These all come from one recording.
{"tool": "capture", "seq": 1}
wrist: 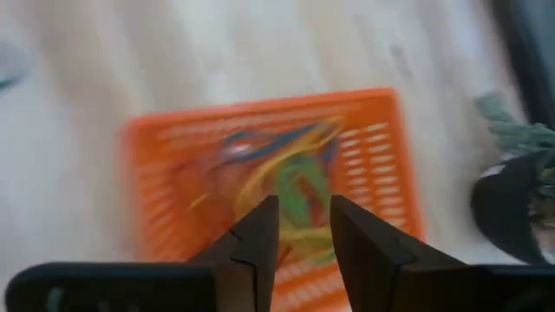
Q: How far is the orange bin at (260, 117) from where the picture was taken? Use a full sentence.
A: The orange bin at (260, 117) has a depth from the camera of 6.1 inches.
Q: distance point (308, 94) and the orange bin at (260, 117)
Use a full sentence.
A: As the crow flies, point (308, 94) to the orange bin at (260, 117) is 2.9 inches.
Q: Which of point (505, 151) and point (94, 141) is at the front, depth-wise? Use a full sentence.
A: In the depth comparison of point (505, 151) and point (94, 141), the closer one is point (94, 141).
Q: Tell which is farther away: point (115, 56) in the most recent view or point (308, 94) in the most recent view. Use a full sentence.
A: Checking point (115, 56) in the most recent view against point (308, 94) in the most recent view, the farther from the camera turns out to be point (308, 94) in the most recent view.
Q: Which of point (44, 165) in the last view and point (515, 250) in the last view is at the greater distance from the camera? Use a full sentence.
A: Checking point (44, 165) in the last view against point (515, 250) in the last view, the farther from the camera turns out to be point (515, 250) in the last view.
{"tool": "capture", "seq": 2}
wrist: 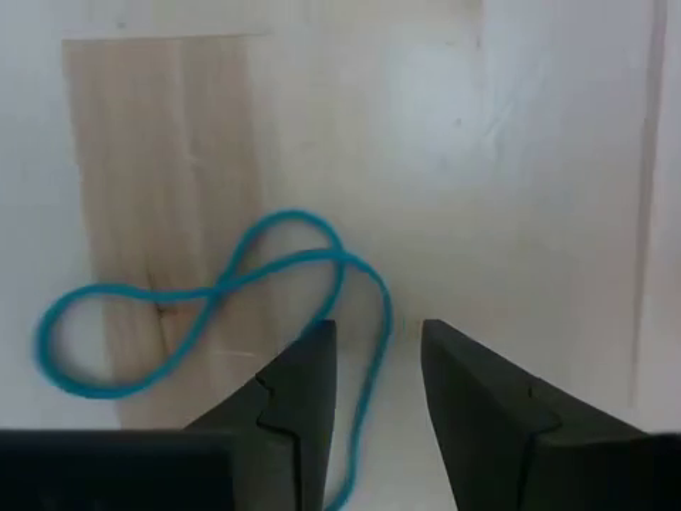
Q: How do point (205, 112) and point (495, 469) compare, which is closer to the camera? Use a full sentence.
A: Point (205, 112) and point (495, 469) differ in depth, and the closer of them is point (495, 469).
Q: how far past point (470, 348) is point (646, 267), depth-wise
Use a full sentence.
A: The range offset of point (646, 267) beyond point (470, 348) is 1.1 inches.
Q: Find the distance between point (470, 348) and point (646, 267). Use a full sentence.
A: The segment joining point (470, 348) and point (646, 267) has a length of 2.4 inches.
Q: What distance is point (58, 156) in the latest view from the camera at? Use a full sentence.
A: Relative to the camera, point (58, 156) in the latest view sits at a depth of 3.9 inches.
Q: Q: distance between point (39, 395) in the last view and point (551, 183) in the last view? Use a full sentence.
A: From point (39, 395) in the last view to point (551, 183) in the last view it is 5.2 inches.
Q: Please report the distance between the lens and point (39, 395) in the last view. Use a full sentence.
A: The z-distance from the camera to point (39, 395) in the last view is 4.3 inches.
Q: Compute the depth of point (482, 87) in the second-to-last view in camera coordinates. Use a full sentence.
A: Looking through the camera, point (482, 87) in the second-to-last view is about 11.3 inches away.
